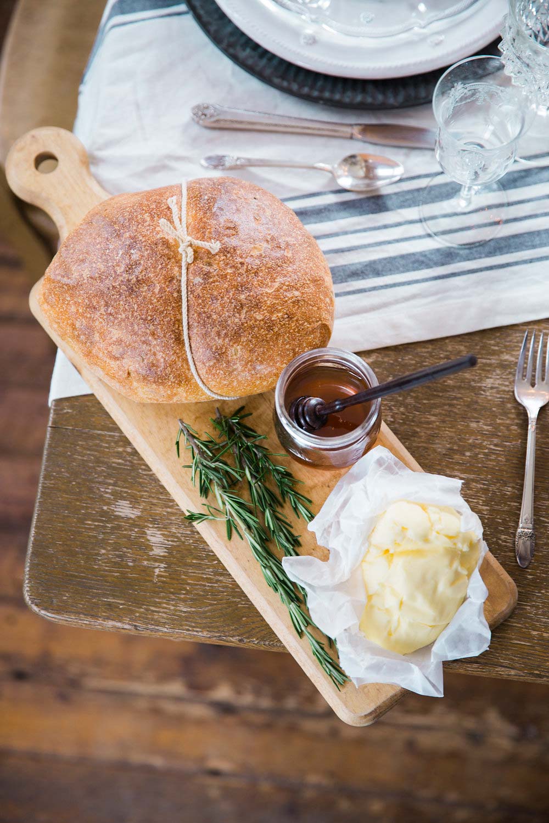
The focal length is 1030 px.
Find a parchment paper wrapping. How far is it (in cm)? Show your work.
Pixel: (349, 587)
Opposite edges: (359, 461), (410, 691)
Size in pixels = √((410 - 359)² + (691 - 461)²) = 236 px
Real size ≈ 18.0 cm
Depth = focal length · real size / size in pixels = 1030 · 18.0 / 236 = 78.6 cm
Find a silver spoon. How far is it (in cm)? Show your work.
Pixel: (341, 170)
Opposite edges: (200, 161), (402, 174)
Size in pixels = √((402 - 200)² + (174 - 161)²) = 202 px
Real size ≈ 18.8 cm
Depth = focal length · real size / size in pixels = 1030 · 18.8 / 202 = 95.9 cm
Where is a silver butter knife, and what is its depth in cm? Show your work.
Pixel: (313, 126)
Opposite edges: (194, 114), (433, 139)
Size in pixels = √((433 - 194)² + (139 - 114)²) = 240 px
Real size ≈ 22.7 cm
Depth = focal length · real size / size in pixels = 1030 · 22.7 / 240 = 97.4 cm
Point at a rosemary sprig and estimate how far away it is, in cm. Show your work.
Pixel: (247, 513)
Opposite edges: (212, 421), (338, 686)
Size in pixels = √((338 - 212)² + (686 - 421)²) = 293 px
Real size ≈ 24.1 cm
Depth = focal length · real size / size in pixels = 1030 · 24.1 / 293 = 84.7 cm
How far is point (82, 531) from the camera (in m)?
0.899
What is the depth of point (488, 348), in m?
0.922
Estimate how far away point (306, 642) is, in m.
0.829
